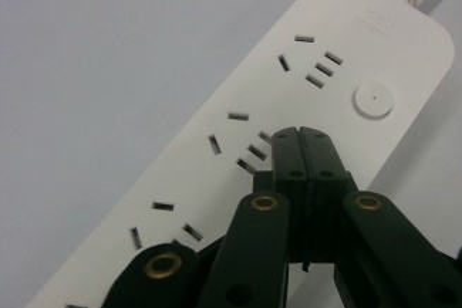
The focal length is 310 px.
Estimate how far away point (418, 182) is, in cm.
13.7
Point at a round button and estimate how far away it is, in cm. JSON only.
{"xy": [373, 100], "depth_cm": 11.4}
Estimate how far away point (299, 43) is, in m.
0.12
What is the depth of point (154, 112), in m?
0.15
